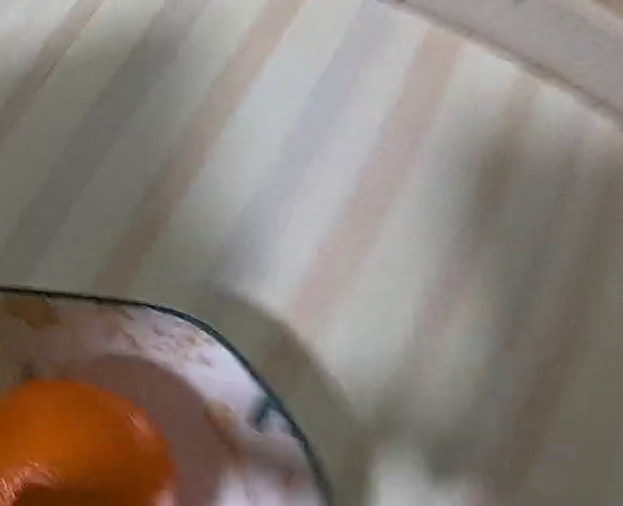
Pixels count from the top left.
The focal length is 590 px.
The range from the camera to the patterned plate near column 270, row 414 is 154mm.
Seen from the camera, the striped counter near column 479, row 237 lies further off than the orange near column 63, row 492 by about 83mm.
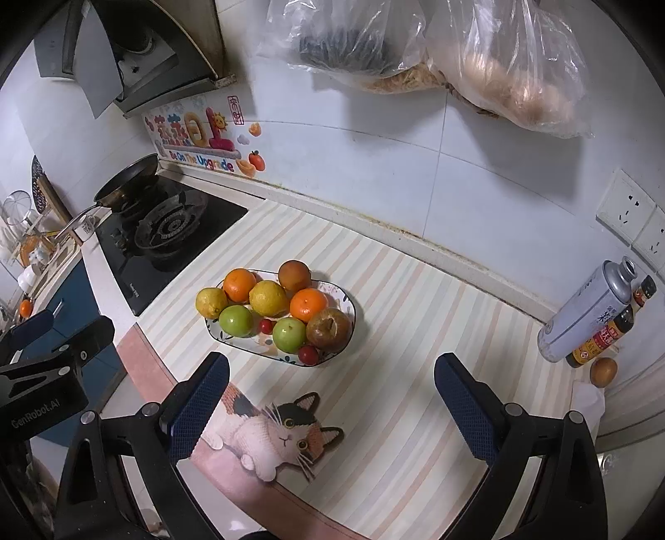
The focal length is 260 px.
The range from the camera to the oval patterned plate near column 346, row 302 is 432mm.
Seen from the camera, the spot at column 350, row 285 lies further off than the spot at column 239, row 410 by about 126mm.
